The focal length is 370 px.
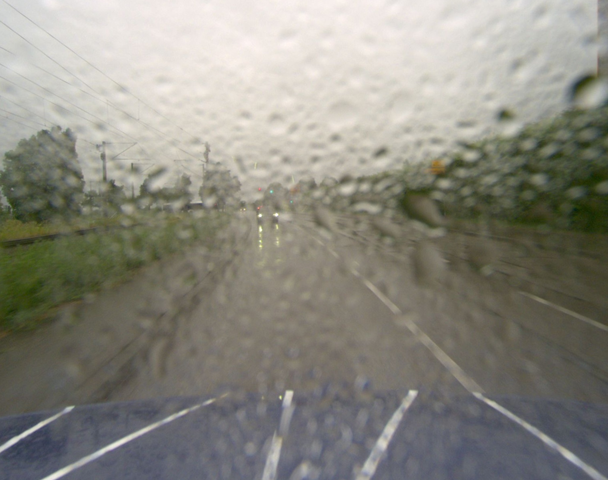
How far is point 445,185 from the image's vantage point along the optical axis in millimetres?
22166

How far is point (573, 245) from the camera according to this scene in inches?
488

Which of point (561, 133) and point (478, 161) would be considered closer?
point (561, 133)

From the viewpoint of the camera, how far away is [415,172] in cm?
2583

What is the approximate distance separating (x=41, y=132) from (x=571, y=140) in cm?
3815

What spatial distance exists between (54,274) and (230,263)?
15.8 feet

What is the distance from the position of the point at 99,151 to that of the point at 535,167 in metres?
31.6

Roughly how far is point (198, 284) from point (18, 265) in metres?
3.05

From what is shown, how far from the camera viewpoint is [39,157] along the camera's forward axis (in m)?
30.5

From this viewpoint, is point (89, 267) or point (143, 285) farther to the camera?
point (143, 285)

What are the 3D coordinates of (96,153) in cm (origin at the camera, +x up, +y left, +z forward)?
(705, 1688, 2851)

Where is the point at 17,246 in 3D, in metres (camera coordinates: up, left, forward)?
(-0.25, 12.53, 15.60)

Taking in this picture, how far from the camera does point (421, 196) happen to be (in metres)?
25.5

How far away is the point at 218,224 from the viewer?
2077 centimetres

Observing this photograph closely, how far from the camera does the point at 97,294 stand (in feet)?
20.1

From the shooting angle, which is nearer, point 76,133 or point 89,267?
point 89,267

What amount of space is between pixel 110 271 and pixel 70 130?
3366 centimetres

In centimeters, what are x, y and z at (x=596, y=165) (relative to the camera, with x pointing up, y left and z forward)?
(223, -851, 1087)

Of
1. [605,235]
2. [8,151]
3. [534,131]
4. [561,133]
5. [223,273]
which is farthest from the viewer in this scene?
[8,151]

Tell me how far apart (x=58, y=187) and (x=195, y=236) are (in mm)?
24665

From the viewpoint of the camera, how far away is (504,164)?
15.8 m

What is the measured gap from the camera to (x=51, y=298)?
5102 mm

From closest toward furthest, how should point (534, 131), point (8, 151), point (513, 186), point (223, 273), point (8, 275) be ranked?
point (8, 275) → point (223, 273) → point (534, 131) → point (513, 186) → point (8, 151)
